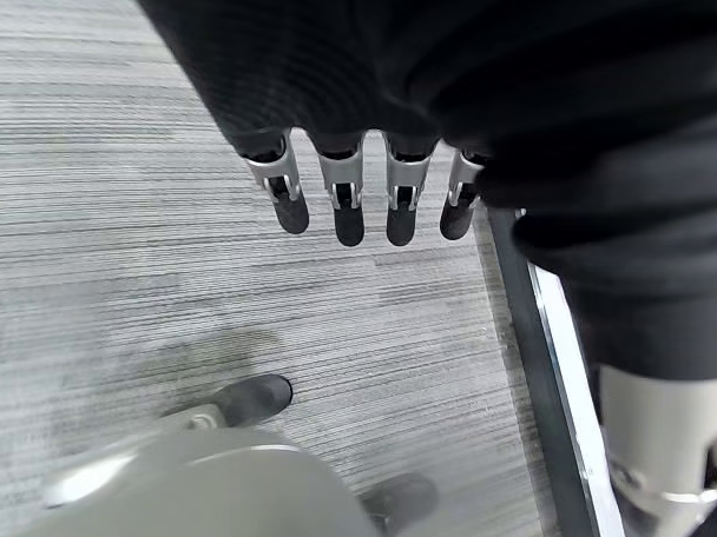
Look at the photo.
Guess how far the surface at (256, 44) is from the lens. I need it in mm.
68 mm
Guess how far the surface at (164, 158) is from the lens. I need it in mm.
550 mm
Which has more distance from the camera: the surface at (2, 475) or the surface at (640, 346)?
the surface at (2, 475)
